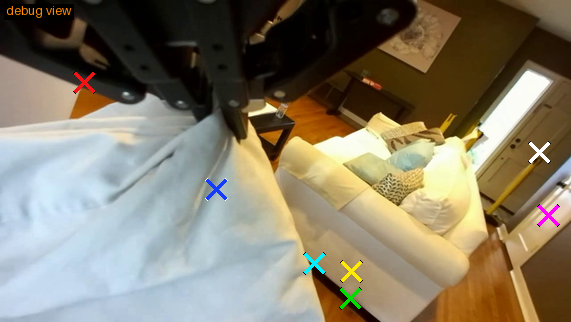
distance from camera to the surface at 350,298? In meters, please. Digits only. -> 1.93
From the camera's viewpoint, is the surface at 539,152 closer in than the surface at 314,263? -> nope
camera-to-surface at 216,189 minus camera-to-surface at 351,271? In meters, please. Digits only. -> -1.72
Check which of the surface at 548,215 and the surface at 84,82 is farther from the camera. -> surface at 548,215
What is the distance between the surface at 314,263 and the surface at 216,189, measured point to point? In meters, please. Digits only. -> 1.96
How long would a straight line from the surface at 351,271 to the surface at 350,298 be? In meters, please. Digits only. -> 0.19
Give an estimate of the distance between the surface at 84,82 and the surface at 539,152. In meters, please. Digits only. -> 5.92
